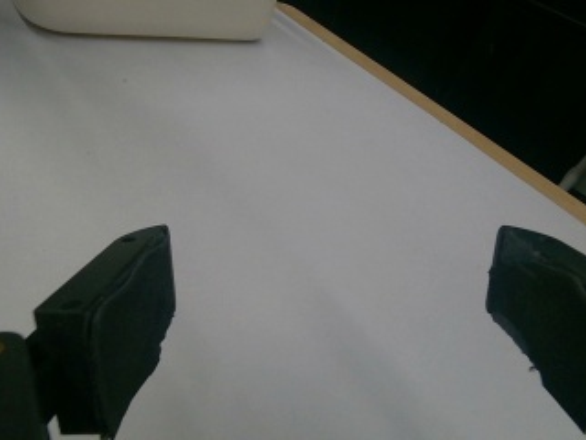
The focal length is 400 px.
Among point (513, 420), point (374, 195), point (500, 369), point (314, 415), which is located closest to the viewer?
point (314, 415)

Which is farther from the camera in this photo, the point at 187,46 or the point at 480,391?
the point at 187,46

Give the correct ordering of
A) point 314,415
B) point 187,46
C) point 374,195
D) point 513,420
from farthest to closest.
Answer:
point 187,46, point 374,195, point 513,420, point 314,415

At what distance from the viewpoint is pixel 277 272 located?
215mm

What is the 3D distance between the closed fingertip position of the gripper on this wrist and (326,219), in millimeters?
148

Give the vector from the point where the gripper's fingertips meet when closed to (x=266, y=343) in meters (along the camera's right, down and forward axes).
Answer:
(-0.022, 0.048, 0.071)

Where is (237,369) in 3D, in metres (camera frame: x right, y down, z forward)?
(-0.024, 0.064, 0.170)

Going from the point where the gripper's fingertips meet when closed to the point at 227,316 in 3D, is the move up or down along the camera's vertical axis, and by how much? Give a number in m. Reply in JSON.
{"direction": "down", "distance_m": 0.037}

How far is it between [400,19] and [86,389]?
5.064ft

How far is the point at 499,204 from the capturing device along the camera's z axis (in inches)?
13.30

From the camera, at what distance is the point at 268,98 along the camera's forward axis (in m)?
0.360

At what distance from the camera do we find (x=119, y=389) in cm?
7.0

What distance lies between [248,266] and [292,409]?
0.249 feet

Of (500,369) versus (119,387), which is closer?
(119,387)

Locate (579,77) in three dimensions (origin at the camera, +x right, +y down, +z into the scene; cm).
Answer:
(93.3, -46.2, 127.4)

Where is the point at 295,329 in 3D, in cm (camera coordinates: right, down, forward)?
(0.1, 5.3, 19.3)

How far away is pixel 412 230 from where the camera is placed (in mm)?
277

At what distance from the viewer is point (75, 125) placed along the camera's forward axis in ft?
0.838

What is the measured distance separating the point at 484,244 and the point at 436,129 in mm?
173

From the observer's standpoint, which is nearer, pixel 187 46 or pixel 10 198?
pixel 10 198

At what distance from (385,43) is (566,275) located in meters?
1.529

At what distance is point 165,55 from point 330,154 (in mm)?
179

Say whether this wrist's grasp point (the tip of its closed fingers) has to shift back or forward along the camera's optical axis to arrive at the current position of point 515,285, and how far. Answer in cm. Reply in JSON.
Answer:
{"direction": "back", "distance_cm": 3.0}

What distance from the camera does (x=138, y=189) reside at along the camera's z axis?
9.06 inches

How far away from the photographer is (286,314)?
198 millimetres

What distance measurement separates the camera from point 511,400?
19.7 centimetres

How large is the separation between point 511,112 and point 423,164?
131.5 cm
